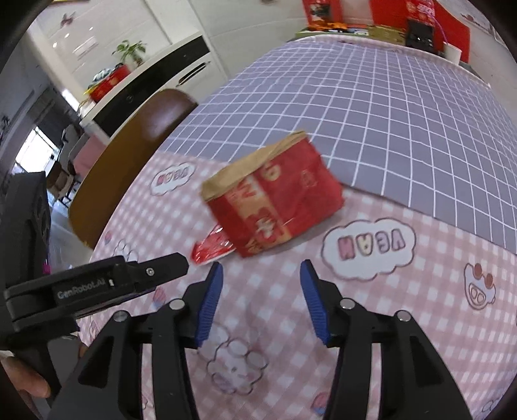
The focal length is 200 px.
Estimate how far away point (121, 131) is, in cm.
36.6
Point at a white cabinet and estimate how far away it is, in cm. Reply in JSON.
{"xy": [155, 65], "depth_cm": 76.1}
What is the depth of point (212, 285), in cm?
9.8
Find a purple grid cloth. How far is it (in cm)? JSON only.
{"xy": [388, 107], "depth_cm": 23.9}
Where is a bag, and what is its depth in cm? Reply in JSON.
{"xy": [278, 194], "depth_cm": 17.9}
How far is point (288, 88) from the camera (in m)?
0.334
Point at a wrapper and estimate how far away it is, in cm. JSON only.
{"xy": [212, 247], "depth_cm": 21.2}
